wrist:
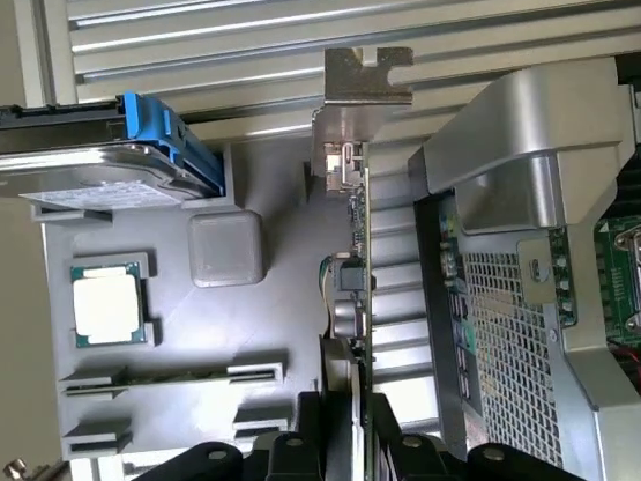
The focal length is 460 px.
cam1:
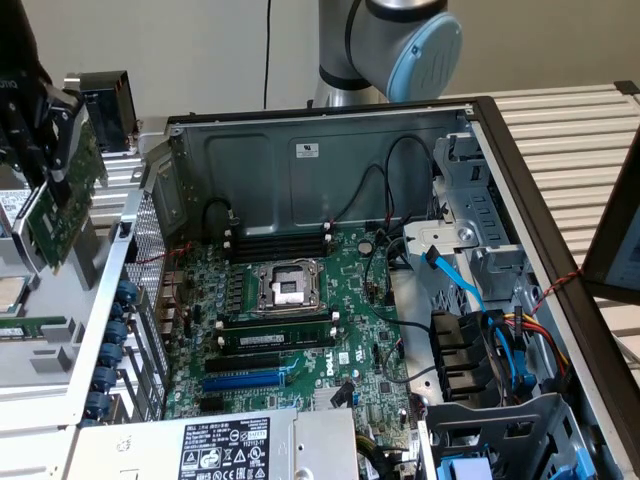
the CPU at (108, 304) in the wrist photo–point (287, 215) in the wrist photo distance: 13.5 cm
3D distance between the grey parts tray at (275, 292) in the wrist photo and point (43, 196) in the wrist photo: 15.3 cm
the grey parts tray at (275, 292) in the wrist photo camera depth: 31.5 cm
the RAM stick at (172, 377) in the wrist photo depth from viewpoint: 30.5 cm
